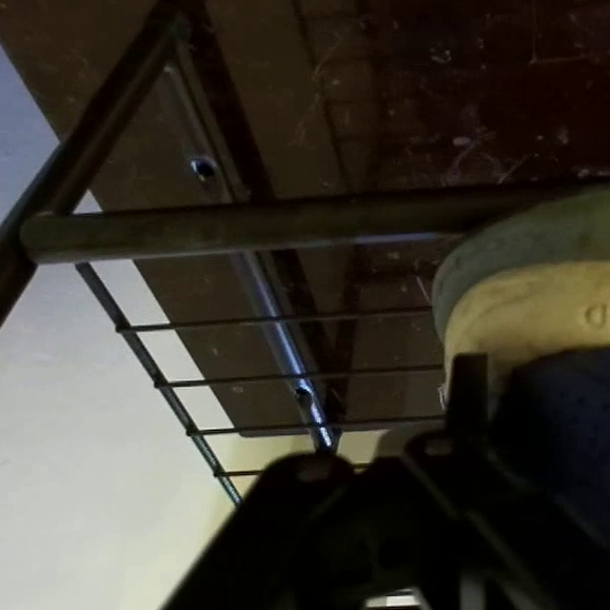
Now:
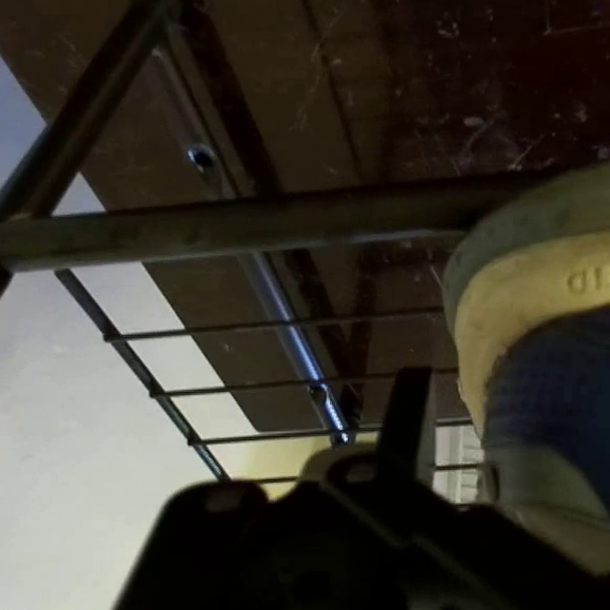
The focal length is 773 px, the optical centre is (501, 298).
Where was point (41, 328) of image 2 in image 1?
[26, 334]
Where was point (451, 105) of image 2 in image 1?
[441, 126]
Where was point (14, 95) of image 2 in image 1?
[8, 106]
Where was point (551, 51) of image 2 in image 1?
[536, 78]
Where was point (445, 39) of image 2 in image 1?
[437, 64]
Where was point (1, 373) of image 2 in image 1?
out of view
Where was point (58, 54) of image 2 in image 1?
[71, 67]
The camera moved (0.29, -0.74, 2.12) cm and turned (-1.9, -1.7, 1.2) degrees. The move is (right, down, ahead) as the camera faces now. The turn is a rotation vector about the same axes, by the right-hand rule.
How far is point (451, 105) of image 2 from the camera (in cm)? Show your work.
Same point in image 1: (441, 126)
Lens distortion: small
With the camera's turn undone = (441, 126) rotated by (1.9, 1.7, -1.2) degrees = (460, 100)
Parallax in x = 460 − 451 = 9 px, too small to triangulate
Estimated depth ≈ 34.7 cm
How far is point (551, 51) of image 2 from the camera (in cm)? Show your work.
Same point in image 1: (536, 78)
Lens distortion: small
With the camera's turn undone = (536, 78) rotated by (1.9, 1.7, -1.2) degrees = (555, 49)
Parallax in x = 555 − 551 = 4 px, too small to triangulate
Estimated depth ≈ 32.5 cm
